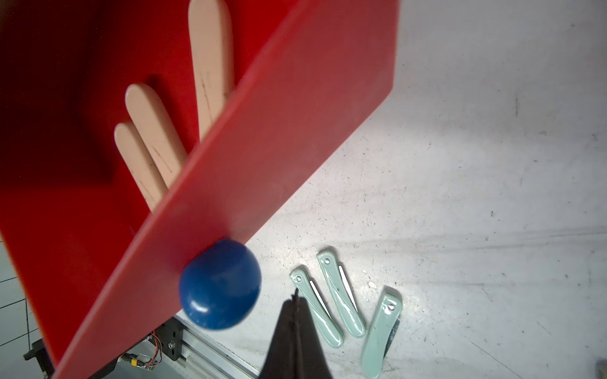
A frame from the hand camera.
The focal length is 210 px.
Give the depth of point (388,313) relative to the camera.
0.224m.
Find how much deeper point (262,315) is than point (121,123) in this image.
0.170m.
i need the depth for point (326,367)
0.061m.
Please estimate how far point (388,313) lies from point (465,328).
0.069m.
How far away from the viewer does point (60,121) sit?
0.172m.
